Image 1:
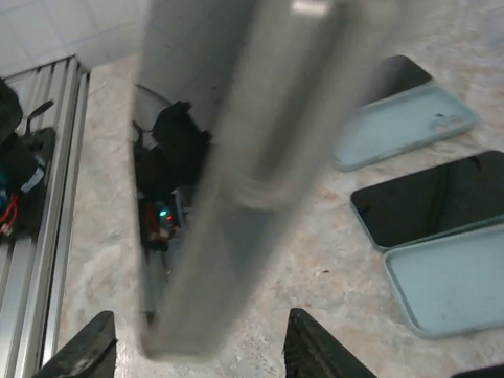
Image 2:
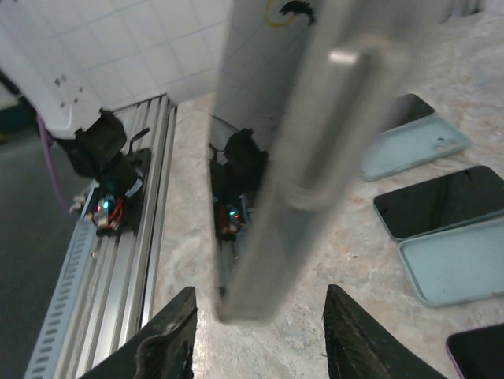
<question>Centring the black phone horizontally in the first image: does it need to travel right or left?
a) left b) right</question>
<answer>a</answer>
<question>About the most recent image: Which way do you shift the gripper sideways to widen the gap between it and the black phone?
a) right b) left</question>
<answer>b</answer>
